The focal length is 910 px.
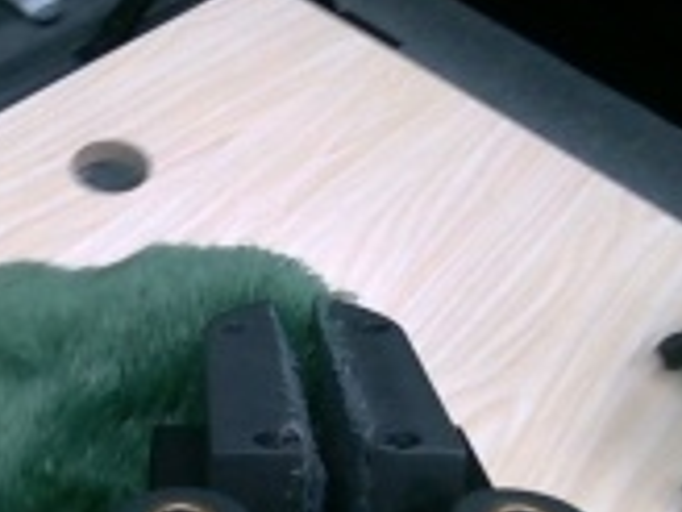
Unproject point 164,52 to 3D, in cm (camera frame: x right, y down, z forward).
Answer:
(-13.1, -14.9, 66.1)

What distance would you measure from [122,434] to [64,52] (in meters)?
1.69

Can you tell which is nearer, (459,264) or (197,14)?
(459,264)

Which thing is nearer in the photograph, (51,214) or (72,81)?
(51,214)

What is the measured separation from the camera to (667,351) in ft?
1.80

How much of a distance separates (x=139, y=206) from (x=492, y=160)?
0.823ft

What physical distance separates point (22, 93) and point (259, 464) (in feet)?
5.33

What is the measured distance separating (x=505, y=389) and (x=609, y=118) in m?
1.20

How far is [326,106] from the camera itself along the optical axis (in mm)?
655

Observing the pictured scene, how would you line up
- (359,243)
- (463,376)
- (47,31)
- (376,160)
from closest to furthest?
(463,376) < (359,243) < (376,160) < (47,31)

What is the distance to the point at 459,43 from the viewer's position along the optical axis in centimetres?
171.7

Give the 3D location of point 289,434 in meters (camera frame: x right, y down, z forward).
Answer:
(-0.005, 0.017, 0.083)

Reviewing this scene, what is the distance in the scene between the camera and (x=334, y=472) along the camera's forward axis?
0.293 ft

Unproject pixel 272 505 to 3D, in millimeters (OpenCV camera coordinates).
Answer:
(-6, 22, 79)

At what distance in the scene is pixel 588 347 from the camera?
0.56 metres

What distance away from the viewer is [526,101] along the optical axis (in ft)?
5.24

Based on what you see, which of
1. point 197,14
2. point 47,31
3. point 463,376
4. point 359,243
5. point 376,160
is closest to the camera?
point 463,376

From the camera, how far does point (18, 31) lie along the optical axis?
1680mm

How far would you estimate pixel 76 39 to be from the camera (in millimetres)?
1706

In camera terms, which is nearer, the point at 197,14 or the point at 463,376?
the point at 463,376

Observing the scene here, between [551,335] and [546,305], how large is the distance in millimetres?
22

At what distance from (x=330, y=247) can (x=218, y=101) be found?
0.15 meters

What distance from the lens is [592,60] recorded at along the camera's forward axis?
5.426 feet
